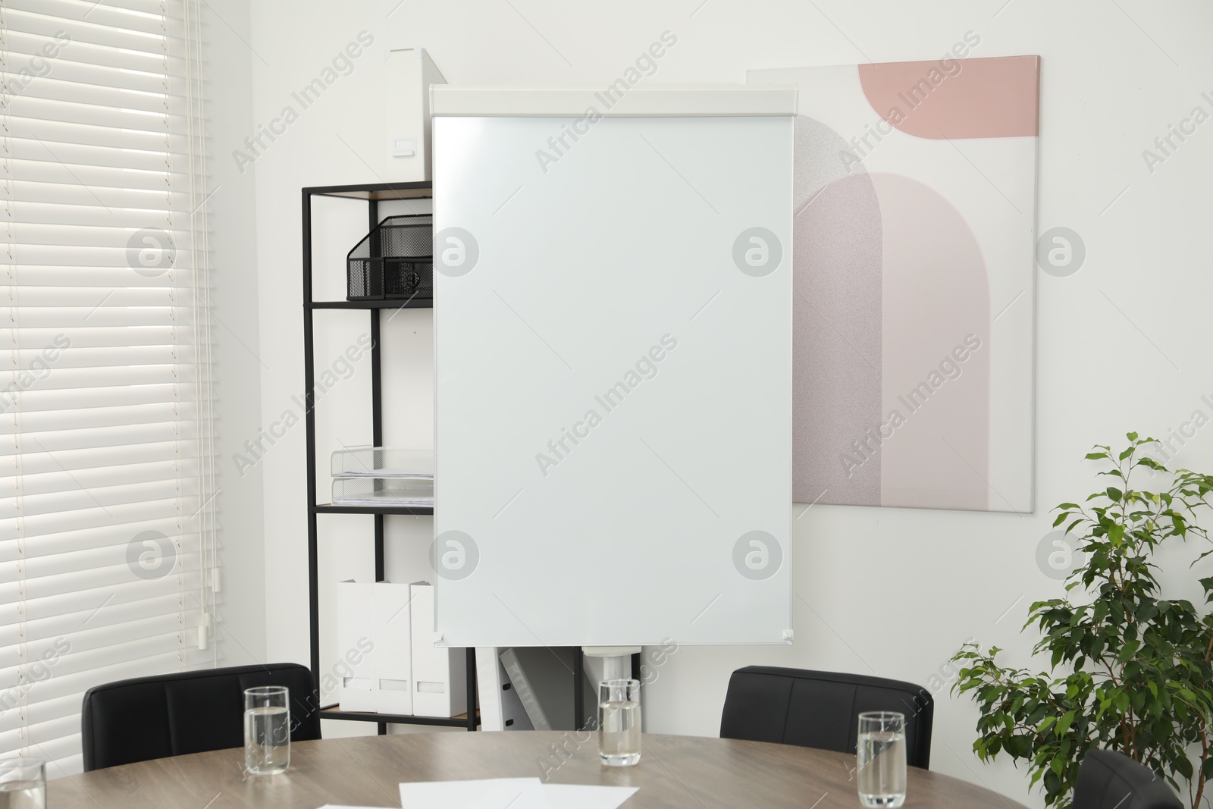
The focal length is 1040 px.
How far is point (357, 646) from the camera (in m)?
3.10
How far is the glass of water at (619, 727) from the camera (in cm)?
180.1
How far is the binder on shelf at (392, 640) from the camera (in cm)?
306.4
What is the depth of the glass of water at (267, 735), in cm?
175.8
